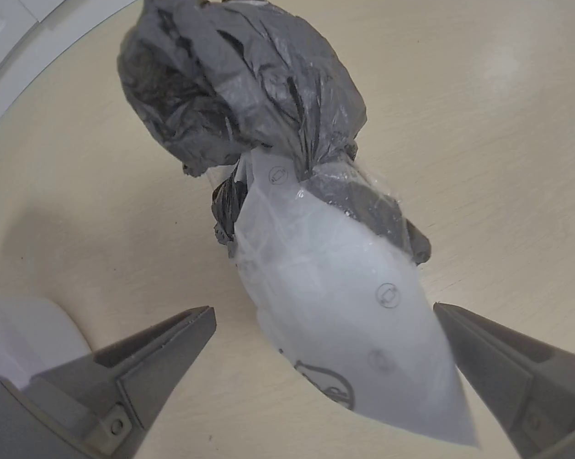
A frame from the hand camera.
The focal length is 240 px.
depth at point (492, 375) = 50 millimetres
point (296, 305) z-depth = 78 millimetres
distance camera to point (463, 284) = 129 millimetres
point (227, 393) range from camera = 149 millimetres
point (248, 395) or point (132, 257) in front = point (248, 395)
